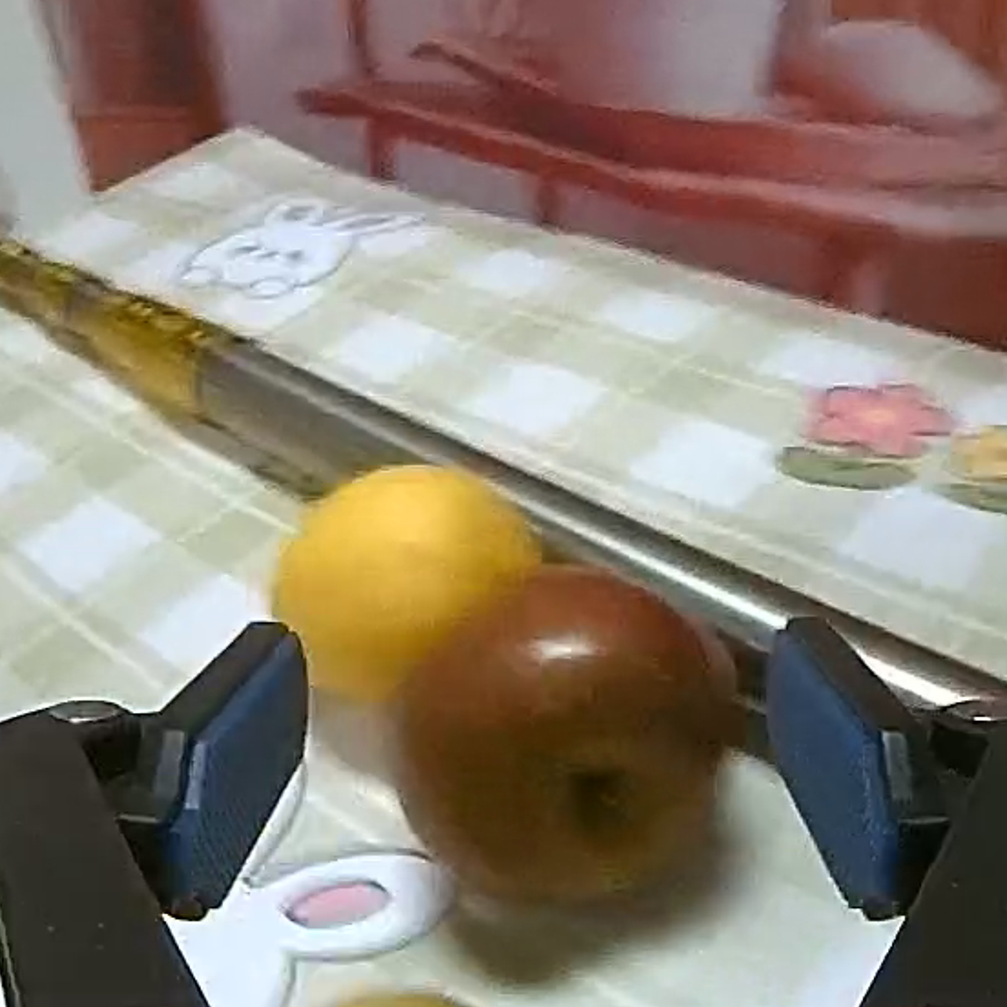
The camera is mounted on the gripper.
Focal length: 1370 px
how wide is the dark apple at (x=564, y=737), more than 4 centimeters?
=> yes
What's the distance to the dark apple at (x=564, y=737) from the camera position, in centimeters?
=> 23.0 centimeters
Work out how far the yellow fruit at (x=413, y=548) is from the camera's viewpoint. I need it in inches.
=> 11.0 inches
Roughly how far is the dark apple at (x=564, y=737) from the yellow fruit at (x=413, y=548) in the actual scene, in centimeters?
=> 6.4 centimeters
